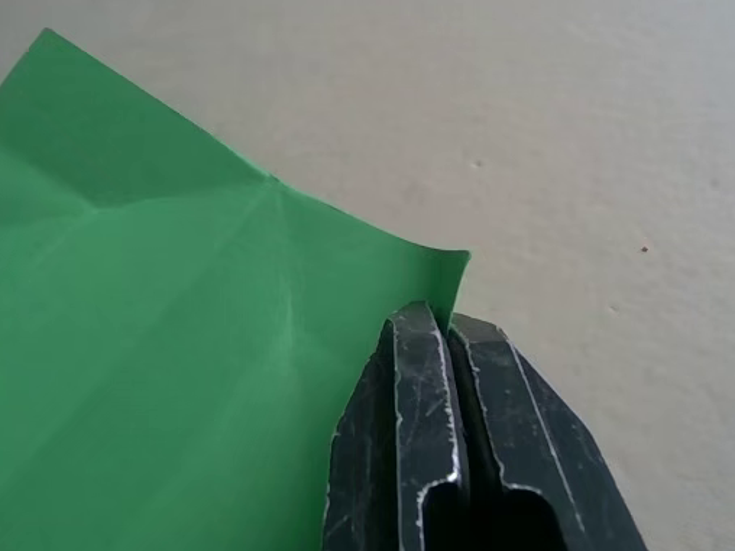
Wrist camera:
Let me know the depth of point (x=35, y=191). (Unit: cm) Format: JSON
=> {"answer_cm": 15.2}
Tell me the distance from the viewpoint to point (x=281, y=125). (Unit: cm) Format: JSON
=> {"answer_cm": 15.0}
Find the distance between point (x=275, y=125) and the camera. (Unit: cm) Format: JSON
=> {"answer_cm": 15.1}
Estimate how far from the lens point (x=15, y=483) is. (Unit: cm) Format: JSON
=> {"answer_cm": 11.4}
